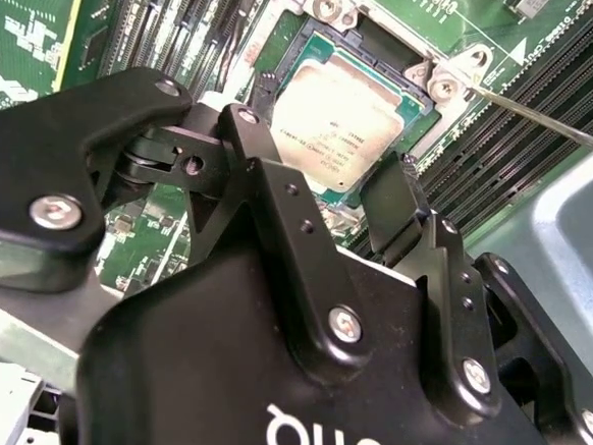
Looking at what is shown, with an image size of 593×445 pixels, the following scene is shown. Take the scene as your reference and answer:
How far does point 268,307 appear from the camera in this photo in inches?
2.83

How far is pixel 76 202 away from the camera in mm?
66

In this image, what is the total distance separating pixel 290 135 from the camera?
0.142 m

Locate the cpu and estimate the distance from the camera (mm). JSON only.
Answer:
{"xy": [339, 116], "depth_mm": 136}

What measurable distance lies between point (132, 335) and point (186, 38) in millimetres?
103

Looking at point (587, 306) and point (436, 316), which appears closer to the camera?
point (436, 316)

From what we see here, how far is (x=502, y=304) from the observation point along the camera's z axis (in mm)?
112

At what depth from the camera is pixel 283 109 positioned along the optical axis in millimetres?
136

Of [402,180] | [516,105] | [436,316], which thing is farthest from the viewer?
[402,180]

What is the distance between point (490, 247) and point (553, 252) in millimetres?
28

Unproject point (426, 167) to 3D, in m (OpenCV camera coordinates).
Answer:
(0.051, -0.022, 0.157)

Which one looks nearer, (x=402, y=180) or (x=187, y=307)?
(x=187, y=307)

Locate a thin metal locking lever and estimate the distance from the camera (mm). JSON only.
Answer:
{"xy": [549, 120], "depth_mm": 102}

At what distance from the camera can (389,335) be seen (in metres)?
0.080

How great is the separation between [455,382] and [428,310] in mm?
23

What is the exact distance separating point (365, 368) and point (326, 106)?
0.090 meters

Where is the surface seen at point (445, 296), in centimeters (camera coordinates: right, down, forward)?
(3.3, 1.7, 9.0)

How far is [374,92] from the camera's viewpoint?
5.13 inches

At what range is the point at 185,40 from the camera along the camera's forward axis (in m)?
0.128
